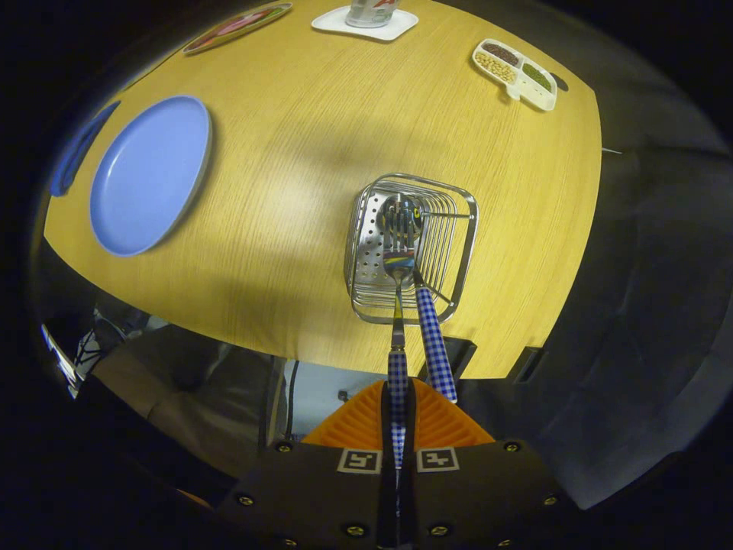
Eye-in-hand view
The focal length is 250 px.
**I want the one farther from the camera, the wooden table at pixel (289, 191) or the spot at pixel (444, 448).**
The wooden table at pixel (289, 191).

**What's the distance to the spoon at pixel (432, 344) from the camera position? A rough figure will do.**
14 cm.

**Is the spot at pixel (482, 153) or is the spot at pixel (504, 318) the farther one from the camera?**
The spot at pixel (504, 318).

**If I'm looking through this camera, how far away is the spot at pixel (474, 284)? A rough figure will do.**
29 cm.

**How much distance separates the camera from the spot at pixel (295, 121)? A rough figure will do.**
21 cm.

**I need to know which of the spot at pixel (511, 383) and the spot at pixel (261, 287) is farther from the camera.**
The spot at pixel (511, 383).

